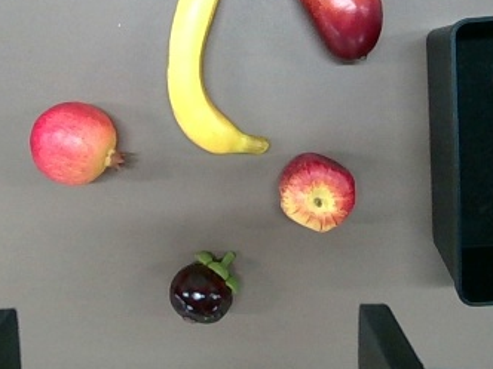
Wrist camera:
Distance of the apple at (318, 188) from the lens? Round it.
I'd estimate 0.51 meters.
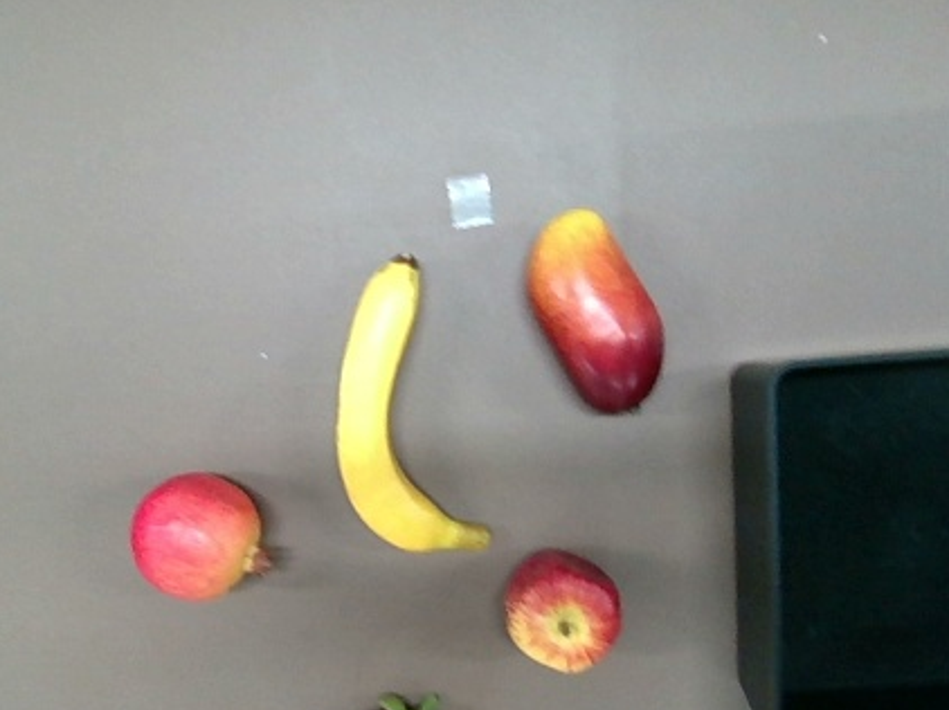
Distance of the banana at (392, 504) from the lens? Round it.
I'd estimate 0.54 meters.
